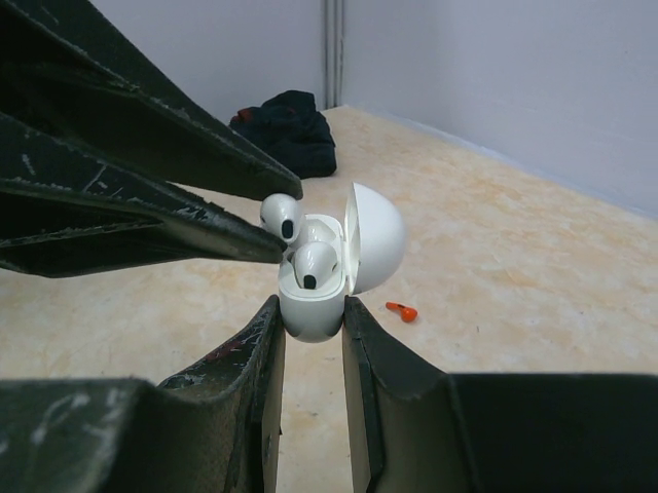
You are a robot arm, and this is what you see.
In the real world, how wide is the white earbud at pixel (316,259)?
0.5 inches
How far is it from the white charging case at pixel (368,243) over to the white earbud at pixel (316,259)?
0.7 inches
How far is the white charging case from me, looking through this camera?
4.4 inches
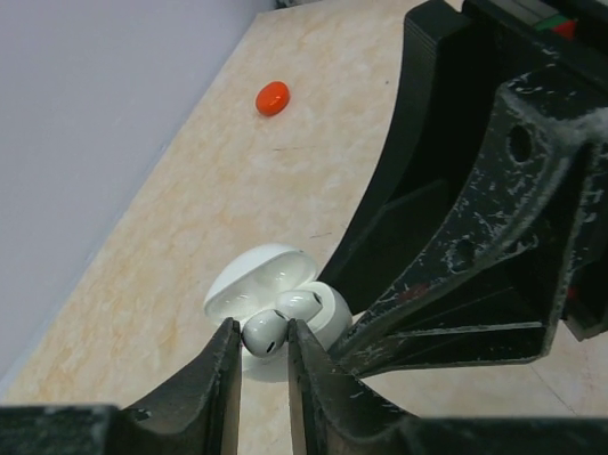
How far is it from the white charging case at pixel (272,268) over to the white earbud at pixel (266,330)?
0.9 inches
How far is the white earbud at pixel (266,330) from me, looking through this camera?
5.8 inches
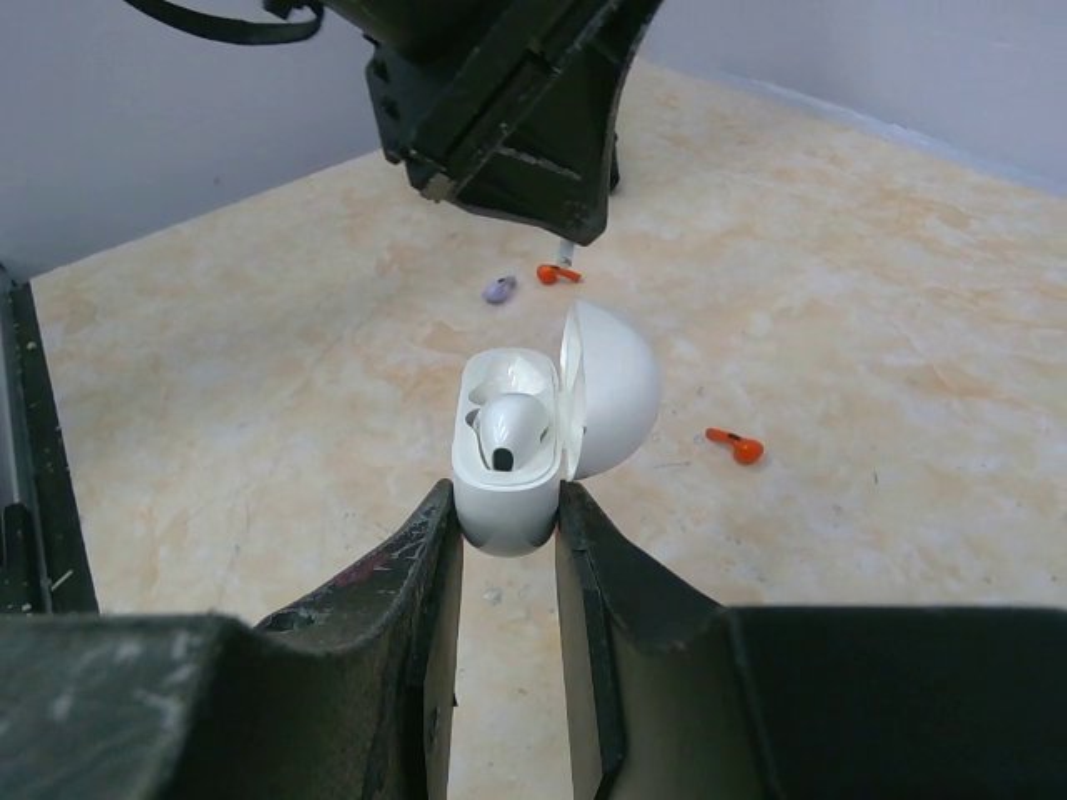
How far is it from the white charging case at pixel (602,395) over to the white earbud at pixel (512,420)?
0.7 inches
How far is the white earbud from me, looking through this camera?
4.7 inches
